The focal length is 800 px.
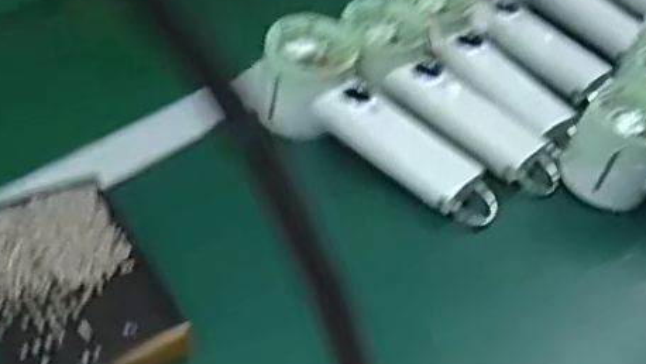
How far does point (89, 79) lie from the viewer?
2.859ft

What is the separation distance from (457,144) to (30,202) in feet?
0.89

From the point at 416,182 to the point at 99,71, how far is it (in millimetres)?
485

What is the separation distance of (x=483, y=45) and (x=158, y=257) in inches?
11.48

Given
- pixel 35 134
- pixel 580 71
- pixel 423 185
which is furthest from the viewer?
pixel 35 134

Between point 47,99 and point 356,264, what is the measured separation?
42.8 centimetres

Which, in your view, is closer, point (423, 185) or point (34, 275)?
point (34, 275)

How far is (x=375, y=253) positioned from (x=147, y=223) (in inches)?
6.63

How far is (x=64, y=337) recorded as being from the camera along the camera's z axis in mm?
408

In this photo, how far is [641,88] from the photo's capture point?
533mm

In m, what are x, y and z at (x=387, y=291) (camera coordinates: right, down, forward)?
(0.047, 0.080, 0.581)

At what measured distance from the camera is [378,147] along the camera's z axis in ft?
1.73

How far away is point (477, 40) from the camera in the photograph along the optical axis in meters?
0.61

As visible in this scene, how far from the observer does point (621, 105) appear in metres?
0.53

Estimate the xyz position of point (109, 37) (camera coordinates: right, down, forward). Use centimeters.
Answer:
(-23.2, -15.7, 89.1)

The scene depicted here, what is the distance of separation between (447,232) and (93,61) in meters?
0.48

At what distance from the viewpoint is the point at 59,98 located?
2.805 feet

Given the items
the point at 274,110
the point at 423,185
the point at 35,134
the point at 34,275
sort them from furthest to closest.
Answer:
the point at 35,134, the point at 274,110, the point at 423,185, the point at 34,275

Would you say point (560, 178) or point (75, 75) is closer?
point (560, 178)

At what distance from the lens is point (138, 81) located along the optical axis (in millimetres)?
894

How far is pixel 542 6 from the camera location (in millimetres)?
736

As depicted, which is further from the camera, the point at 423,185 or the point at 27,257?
the point at 423,185

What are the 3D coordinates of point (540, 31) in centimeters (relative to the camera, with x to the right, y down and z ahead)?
(17.8, -12.3, 65.3)
